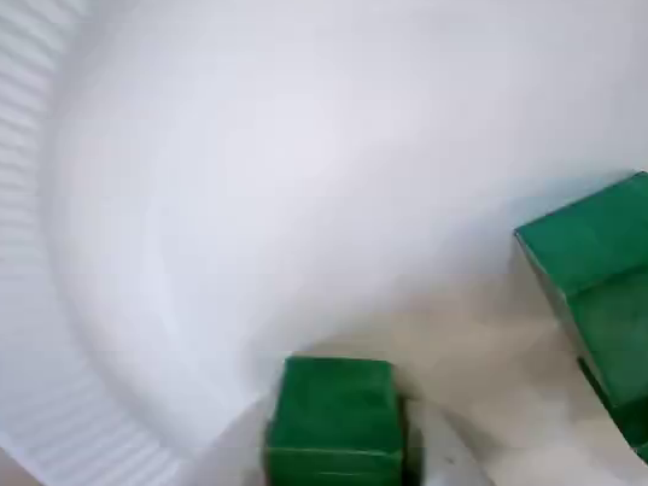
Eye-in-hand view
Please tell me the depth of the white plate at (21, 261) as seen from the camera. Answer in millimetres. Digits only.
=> 87
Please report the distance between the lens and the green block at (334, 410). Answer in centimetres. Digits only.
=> 8.5
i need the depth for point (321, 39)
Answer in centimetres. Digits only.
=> 7.3
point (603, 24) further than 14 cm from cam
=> no
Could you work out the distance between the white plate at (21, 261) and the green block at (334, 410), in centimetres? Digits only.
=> 7.4
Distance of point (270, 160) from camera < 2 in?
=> no
